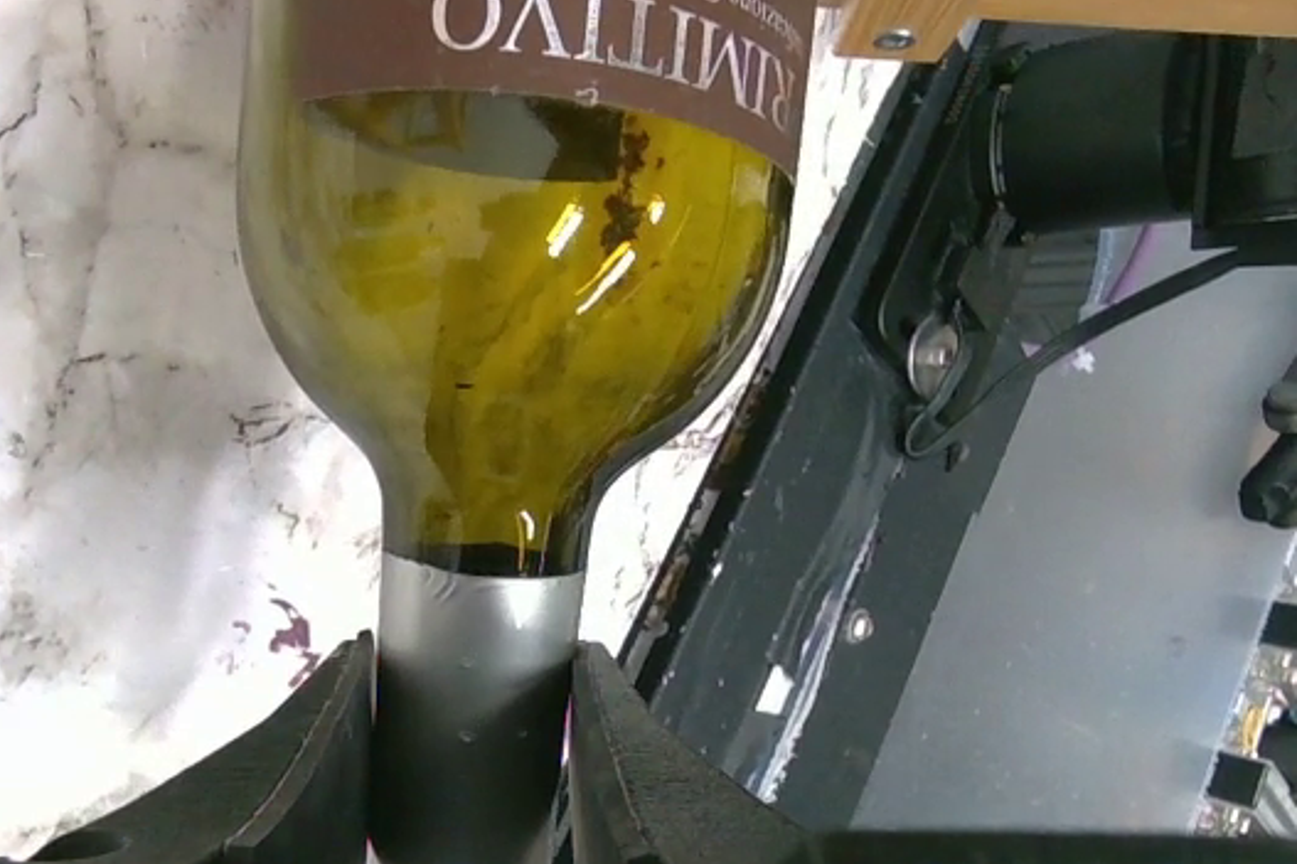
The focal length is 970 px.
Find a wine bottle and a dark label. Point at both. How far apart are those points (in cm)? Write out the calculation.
Wine bottle: pixel (518, 176), depth ≈ 10.4 cm
Dark label: pixel (687, 28), depth ≈ 10.3 cm
Gap in the image plane ≈ 2.4 cm
Depth gap = 10.4 - 10.3 = 0.1 cm
Total distance = √(gap in the image plane² + depth gap²) = √(2.4² + 0.1²) = 2.4 cm
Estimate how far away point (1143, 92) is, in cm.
29.2
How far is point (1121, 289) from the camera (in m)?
0.43
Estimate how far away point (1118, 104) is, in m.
0.30
